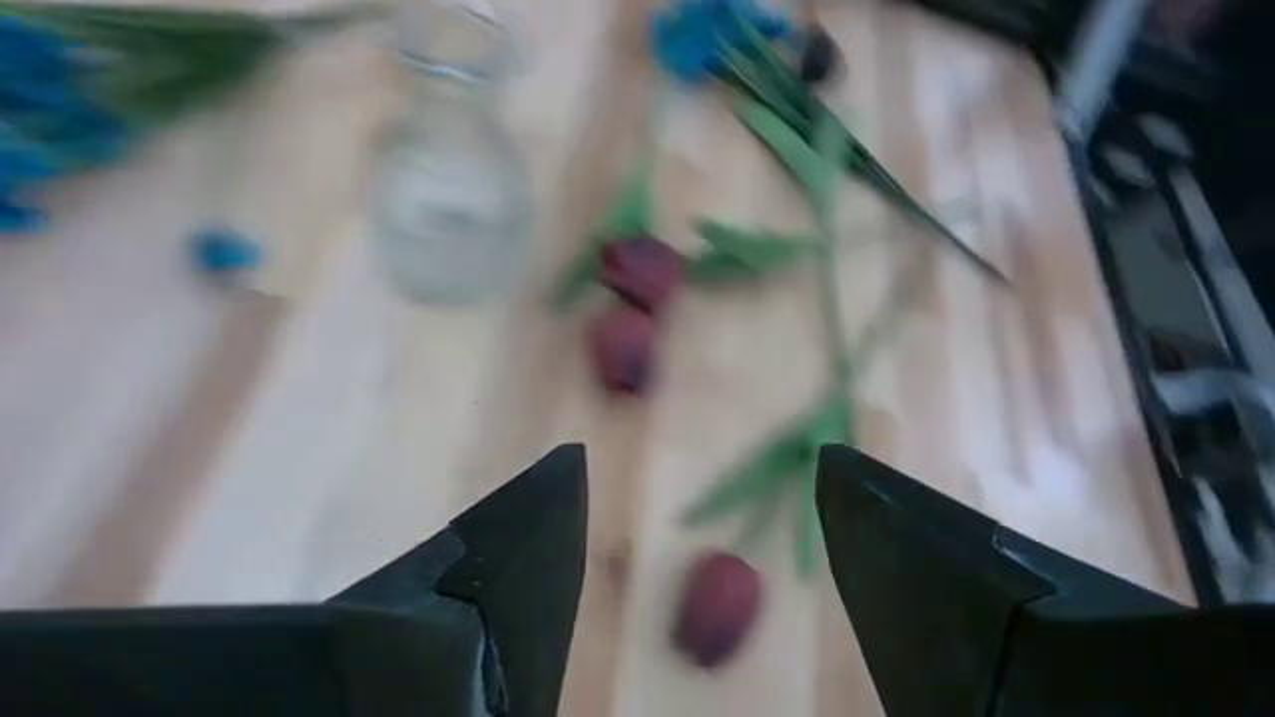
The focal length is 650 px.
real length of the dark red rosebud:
0.04m
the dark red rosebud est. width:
0.03m
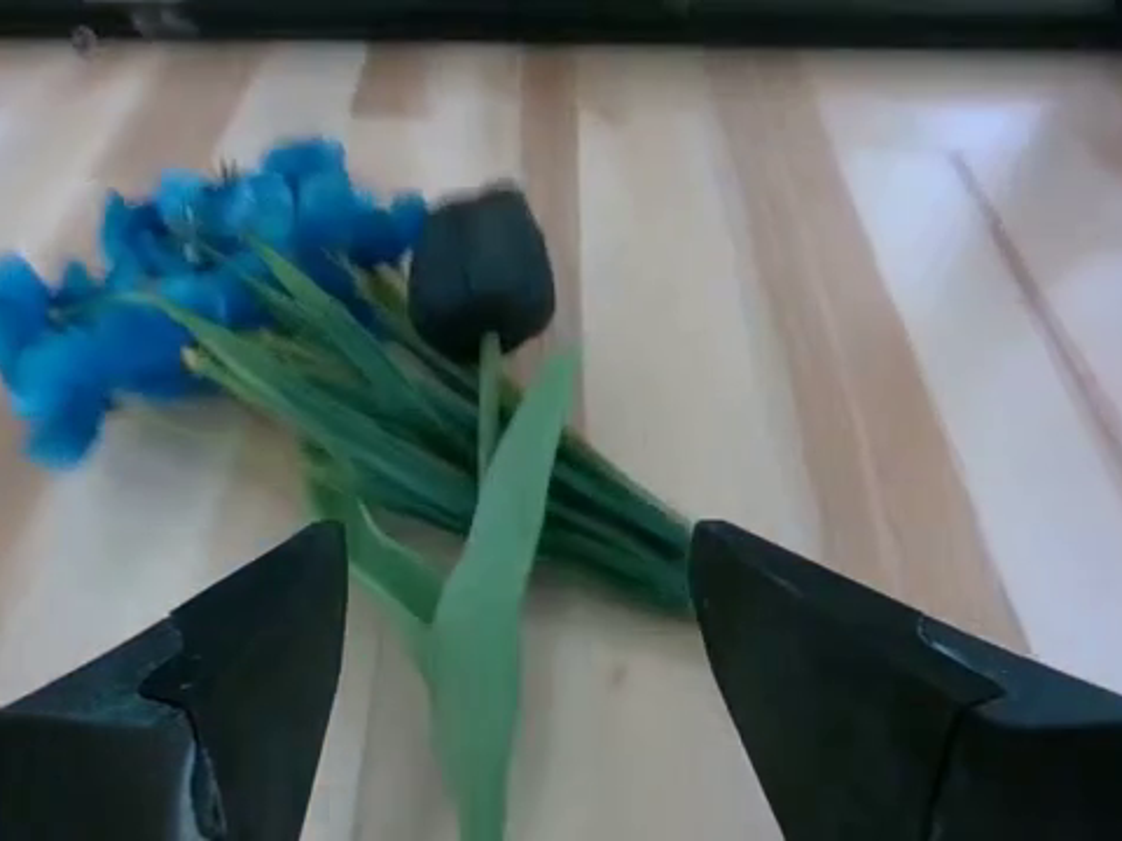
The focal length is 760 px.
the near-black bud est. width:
0.04m
